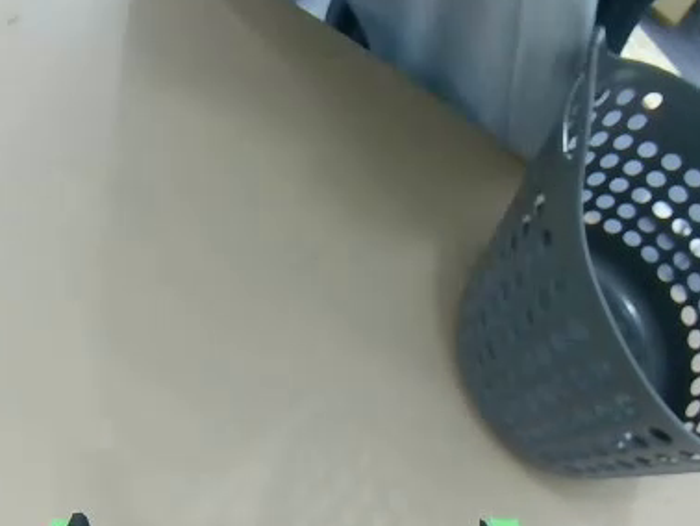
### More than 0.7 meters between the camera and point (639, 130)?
no

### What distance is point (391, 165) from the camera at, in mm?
538 millimeters

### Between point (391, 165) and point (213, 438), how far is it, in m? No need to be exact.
0.26 meters

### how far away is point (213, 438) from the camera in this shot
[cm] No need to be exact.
41 centimeters

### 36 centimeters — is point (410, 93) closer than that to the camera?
no

